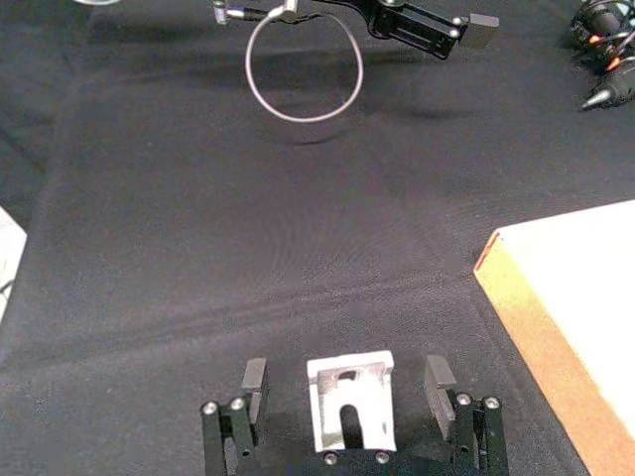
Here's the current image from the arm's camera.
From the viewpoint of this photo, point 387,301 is 22 cm away.
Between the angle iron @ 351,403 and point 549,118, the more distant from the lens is point 549,118.
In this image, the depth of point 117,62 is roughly 37 cm.
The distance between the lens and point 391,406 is 17 cm.
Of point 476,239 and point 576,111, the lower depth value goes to point 476,239.
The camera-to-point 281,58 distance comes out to 38 cm.
